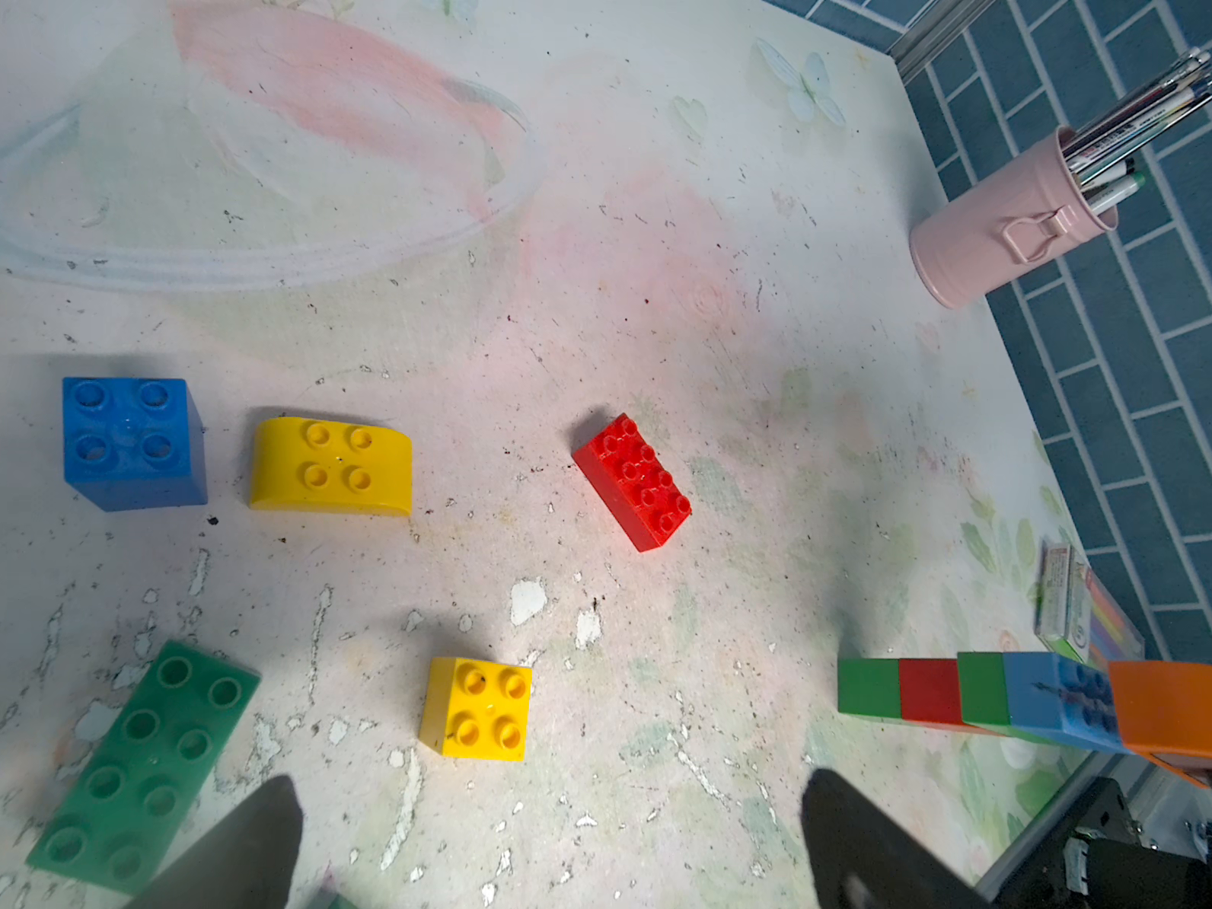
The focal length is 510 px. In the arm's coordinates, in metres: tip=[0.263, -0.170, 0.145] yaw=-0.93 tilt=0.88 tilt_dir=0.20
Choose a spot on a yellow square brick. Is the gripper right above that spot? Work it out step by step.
Yellow square brick: at (478, 696)
Where the gripper would land: (402, 714)
Gap right in the picture ≈ 0.020 m
Gap up in the picture ≈ 0.008 m
Picture right, in the arm's axes = (cos(yaw), sin(yaw)) = (cos(-0.93), sin(-0.93)) = (0.598, -0.802)
Picture up, in the arm's axes = (-sin(yaw), cos(yaw)) = (0.802, 0.598)
Move = gap right × picture right + gap up × picture up = 0.020 × (0.598, -0.802) + 0.008 × (0.802, 0.598) = (0.018, -0.011) m
Goal = tip + move = (0.263, -0.170) + (0.018, -0.011) = (0.281, -0.181) m
Length of the move = √(0.018² + (-0.011)²) = 0.021 m
Lined up (within 0.02 m)? 0.021 ≥ 0.02, so no
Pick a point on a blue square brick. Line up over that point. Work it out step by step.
Blue square brick: at (133, 426)
Where the gripper would land: (402, 714)
Gap right in the picture ≈ -0.098 m
Gap up in the picture ≈ 0.087 m
Picture right, in the arm's axes = (cos(yaw), sin(yaw)) = (cos(-0.93), sin(-0.93)) = (0.598, -0.802)
Picture up, in the arm's axes = (-sin(yaw), cos(yaw)) = (0.802, 0.598)
Move = gap right × picture right + gap up × picture up = -0.098 × (0.598, -0.802) + 0.087 × (0.802, 0.598) = (0.011, 0.131) m
Goal = tip + move = (0.263, -0.170) + (0.011, 0.131) = (0.274, -0.039) m
Length of the move = √(0.011² + 0.131²) = 0.131 m
Lined up before moving (within 0.02 m)? 0.131 ≥ 0.02, so no
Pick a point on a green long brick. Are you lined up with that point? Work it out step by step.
Green long brick: at (107, 835)
Where the gripper would land: (402, 714)
Gap right in the picture ≈ -0.087 m
Gap up in the picture ≈ -0.026 m
Picture right, in the arm's axes = (cos(yaw), sin(yaw)) = (cos(-0.93), sin(-0.93)) = (0.598, -0.802)
Picture up, in the arm's axes = (-sin(yaw), cos(yaw)) = (0.802, 0.598)
Move = gap right × picture right + gap up × picture up = -0.087 × (0.598, -0.802) + (-0.026) × (0.802, 0.598) = (-0.073, 0.054) m
Goal = tip + move = (0.263, -0.170) + (-0.073, 0.054) = (0.190, -0.116) m
Length of the move = √((-0.073)² + 0.054²) = 0.091 m
Lined up (within 0.02 m)? 0.091 ≥ 0.02, so no
